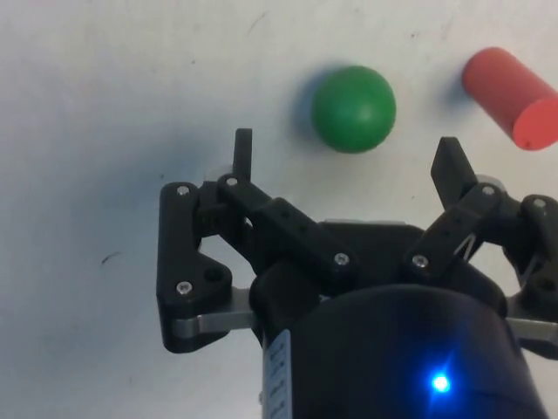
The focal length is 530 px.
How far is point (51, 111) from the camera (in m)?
0.278
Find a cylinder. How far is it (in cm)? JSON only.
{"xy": [511, 96], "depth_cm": 25.5}
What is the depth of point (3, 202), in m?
0.307
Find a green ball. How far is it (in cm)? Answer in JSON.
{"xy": [353, 109], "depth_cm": 25.8}
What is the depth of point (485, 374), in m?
0.105
